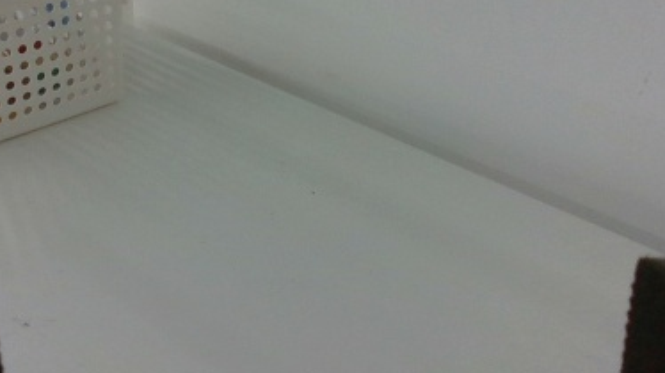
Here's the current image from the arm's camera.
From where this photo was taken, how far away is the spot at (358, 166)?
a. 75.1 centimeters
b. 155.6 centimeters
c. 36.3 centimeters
a.
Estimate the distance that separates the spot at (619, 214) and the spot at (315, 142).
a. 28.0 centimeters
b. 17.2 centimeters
a.
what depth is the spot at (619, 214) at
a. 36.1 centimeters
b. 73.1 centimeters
b.
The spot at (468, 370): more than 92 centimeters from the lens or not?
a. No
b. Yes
a.
